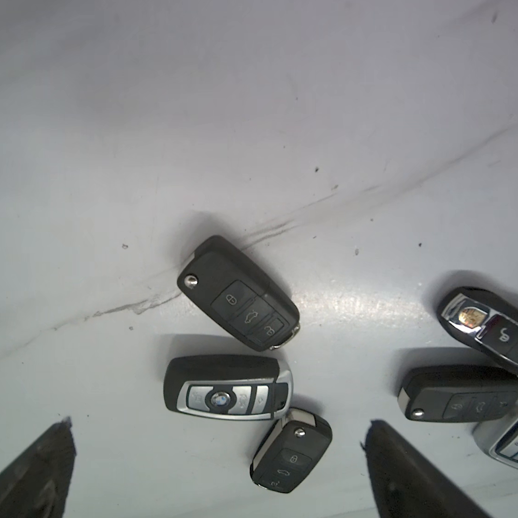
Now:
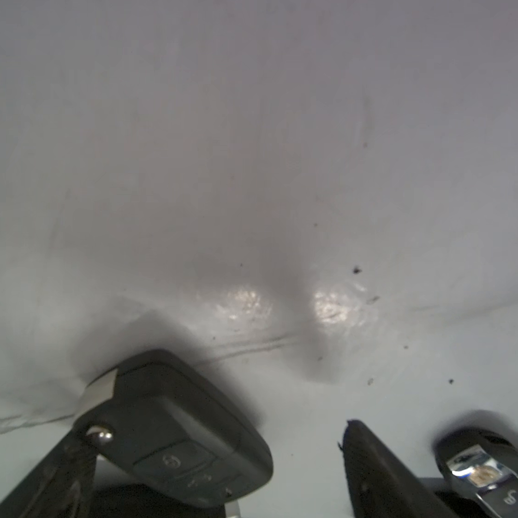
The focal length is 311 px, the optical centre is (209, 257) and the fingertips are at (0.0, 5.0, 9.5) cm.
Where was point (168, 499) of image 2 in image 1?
[239, 354]
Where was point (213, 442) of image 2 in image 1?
[252, 284]
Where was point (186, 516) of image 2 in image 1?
[251, 366]
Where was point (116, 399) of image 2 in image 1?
[195, 258]
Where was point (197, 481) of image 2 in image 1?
[249, 317]
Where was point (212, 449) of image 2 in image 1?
[252, 288]
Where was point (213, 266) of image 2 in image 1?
[236, 181]
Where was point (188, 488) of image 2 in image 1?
[246, 324]
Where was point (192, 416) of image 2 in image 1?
[235, 265]
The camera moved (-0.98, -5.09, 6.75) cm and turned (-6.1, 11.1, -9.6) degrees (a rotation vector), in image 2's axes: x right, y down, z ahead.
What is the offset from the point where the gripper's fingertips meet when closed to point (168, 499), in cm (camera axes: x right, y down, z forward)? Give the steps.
Same point in image 1: (239, 354)
Lens distortion: small
With the camera's turn undone = (239, 354) rotated by (6.1, -11.1, 9.6) degrees = (165, 318)
Parallax in y = 318 - 499 = -181 px
Pixels from centre = 318 - 257 = 61 px
Depth = (focal length * move down - pixels from centre * move ahead) / parallax = (311 * (-5.09) - 61 * 6.75) / (-181) = (-1582.99 - 411.75) / (-181) = -1994.74 / (-181) = 11.0 cm
Right of the camera ~ -1.5 cm
Down from the camera ~ 8.0 cm
From the fingertips = (right, down, depth) - fingertips = (-1.5, 8.0, 11.0) - (0.0, 5.0, 9.5) = (-1.5, 3.0, 1.5) cm
Is that point where the fingertips would close? no
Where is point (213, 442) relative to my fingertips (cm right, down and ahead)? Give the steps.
Same point in image 1: (252, 284)
Lens distortion: small
With the camera's turn undone = (252, 284) rotated by (6.1, -11.1, 9.6) degrees = (189, 252)
Parallax in y = 252 - 442 = -190 px
Pixels from centre = 252 - 257 = -5 px
Depth = (focal length * move down - pixels from centre * move ahead) / parallax = (311 * (-5.09) - (-5) * 6.75) / (-190) = (-1582.99 - (-33.75)) / (-190) = -1549.24 / (-190) = 8.2 cm
Right of the camera ~ 0.1 cm
Down from the camera ~ 4.5 cm
From the fingertips = (right, down, depth) - fingertips = (0.1, 4.5, 8.2) - (0.0, 5.0, 9.5) = (0.1, -0.5, -1.3) cm
Is that point where the fingertips would close? maybe
